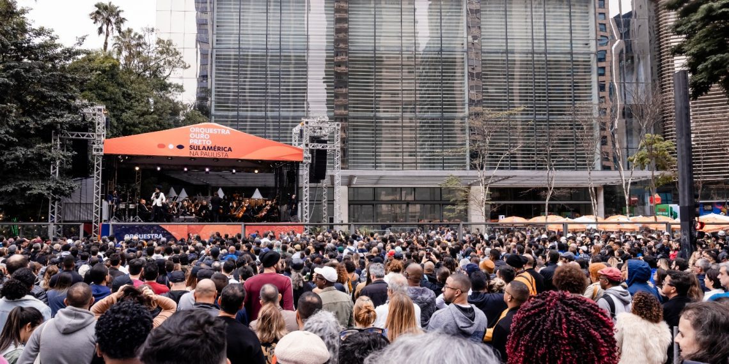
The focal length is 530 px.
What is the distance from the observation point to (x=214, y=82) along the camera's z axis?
3641 centimetres

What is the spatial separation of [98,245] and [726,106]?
132ft

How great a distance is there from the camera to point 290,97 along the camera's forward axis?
1438 inches

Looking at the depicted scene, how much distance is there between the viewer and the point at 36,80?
22.9 metres

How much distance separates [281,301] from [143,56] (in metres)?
34.9

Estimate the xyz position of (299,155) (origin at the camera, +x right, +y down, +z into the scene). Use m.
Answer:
(-2.96, -1.21, 24.22)

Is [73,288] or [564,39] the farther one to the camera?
[564,39]

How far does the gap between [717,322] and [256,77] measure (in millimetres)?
35728

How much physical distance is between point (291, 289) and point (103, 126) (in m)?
18.4

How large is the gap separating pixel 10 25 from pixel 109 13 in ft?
71.0

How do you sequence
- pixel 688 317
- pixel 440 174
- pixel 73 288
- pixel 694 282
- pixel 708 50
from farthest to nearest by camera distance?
pixel 440 174, pixel 708 50, pixel 694 282, pixel 73 288, pixel 688 317

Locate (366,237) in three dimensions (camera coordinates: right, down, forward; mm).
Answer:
(49, 1686, 16172)

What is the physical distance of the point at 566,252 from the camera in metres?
10.7

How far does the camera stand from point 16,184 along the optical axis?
861 inches

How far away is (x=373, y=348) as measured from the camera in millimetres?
3189

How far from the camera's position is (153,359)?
2020 mm

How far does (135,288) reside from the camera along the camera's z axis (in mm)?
4320

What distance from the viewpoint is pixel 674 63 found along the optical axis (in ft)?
119

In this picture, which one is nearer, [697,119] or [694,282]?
[694,282]

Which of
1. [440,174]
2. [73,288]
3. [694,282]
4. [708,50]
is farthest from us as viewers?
[440,174]

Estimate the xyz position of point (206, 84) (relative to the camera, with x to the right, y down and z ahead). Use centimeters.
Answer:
(-1089, -674, 3666)

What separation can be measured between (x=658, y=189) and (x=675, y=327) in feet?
138

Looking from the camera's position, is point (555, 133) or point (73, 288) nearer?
point (73, 288)
